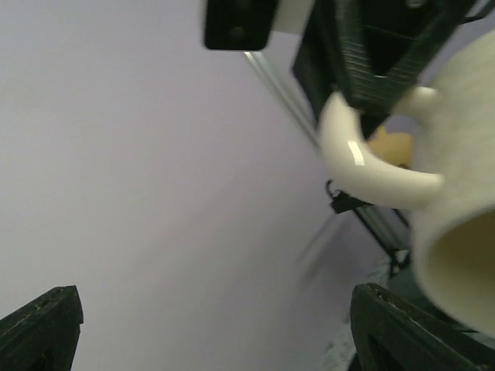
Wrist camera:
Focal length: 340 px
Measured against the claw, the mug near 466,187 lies right.
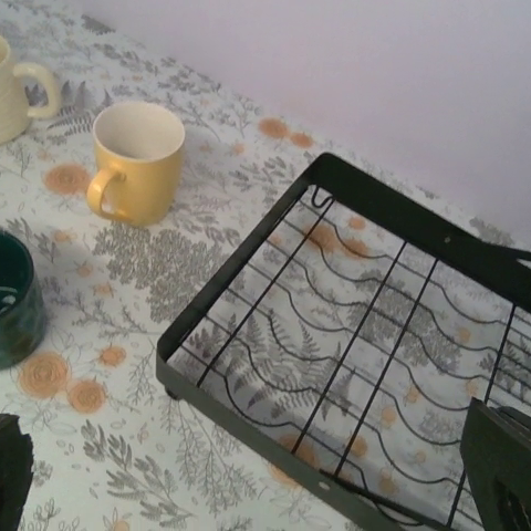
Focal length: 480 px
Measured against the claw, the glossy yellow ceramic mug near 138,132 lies left.
